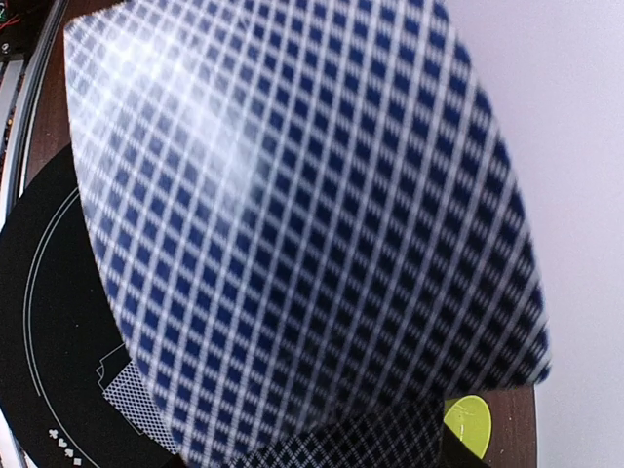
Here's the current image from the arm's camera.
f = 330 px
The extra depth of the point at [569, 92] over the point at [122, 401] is 19.3 cm.
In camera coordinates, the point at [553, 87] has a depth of 44.0 cm.
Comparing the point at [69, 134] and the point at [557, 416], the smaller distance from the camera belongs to the point at [69, 134].
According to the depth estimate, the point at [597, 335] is 39.7 cm from the camera.
